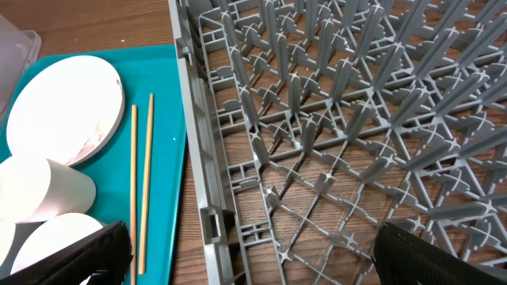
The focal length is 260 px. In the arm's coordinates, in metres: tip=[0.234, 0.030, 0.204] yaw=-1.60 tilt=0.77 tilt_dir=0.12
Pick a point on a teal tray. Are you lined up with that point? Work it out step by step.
Teal tray: at (145, 66)
Spot straight below the gripper: (277, 232)
Gap right in the picture ≈ -0.202 m
Gap up in the picture ≈ 0.245 m
Picture right, in the arm's axes = (cos(yaw), sin(yaw)) = (cos(-1.60), sin(-1.60)) = (-0.029, -1.000)
Picture up, in the arm's axes = (-sin(yaw), cos(yaw)) = (1.000, -0.029)
Move = gap right · picture right + gap up · picture up = -0.202 · (-0.029, -1.000) + 0.245 · (1.000, -0.029) = (0.251, 0.195) m
New position = tip + move = (0.234, 0.030) + (0.251, 0.195) = (0.485, 0.225) m
Length of the move = √(0.251² + 0.195²) = 0.318 m
Lined up (within 0.02 m)? 0.318 ≥ 0.02, so no
